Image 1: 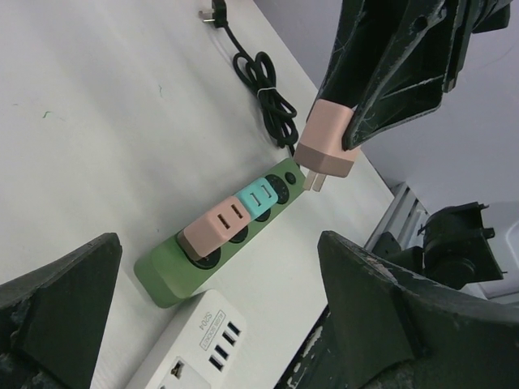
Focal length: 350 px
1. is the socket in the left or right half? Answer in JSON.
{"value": "left"}
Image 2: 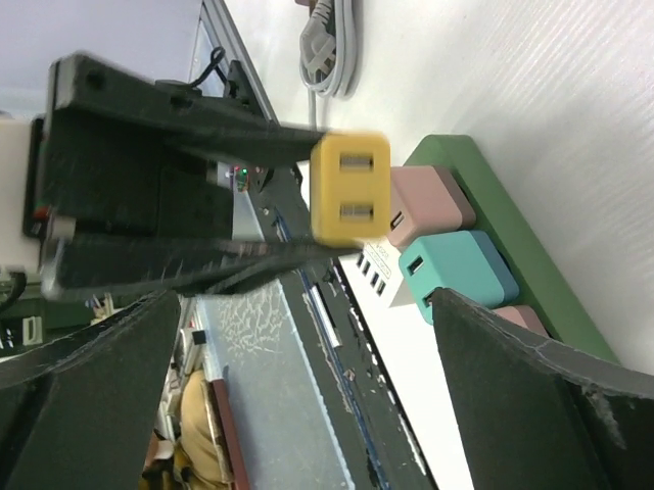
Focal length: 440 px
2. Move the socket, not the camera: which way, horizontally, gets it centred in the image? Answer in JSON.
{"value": "left"}
